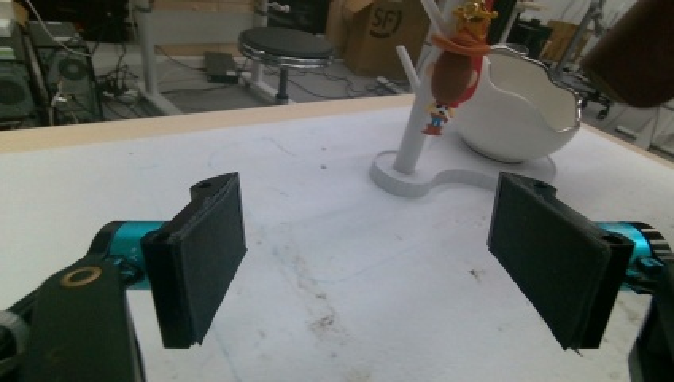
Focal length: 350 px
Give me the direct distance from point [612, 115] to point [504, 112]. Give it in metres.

Approximately 3.80 meters

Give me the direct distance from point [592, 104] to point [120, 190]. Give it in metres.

Approximately 4.14 meters

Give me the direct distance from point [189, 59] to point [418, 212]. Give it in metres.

Approximately 2.38 meters

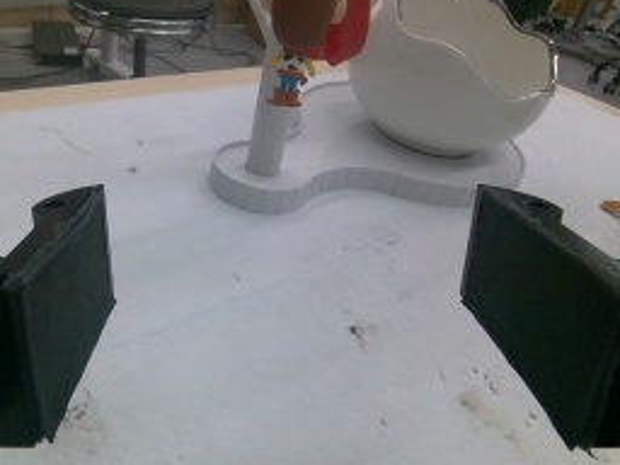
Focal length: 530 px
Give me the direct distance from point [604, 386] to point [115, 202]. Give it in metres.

Approximately 0.24 meters

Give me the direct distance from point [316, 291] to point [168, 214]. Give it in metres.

Approximately 0.09 meters

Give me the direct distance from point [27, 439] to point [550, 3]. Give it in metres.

Approximately 4.42 meters

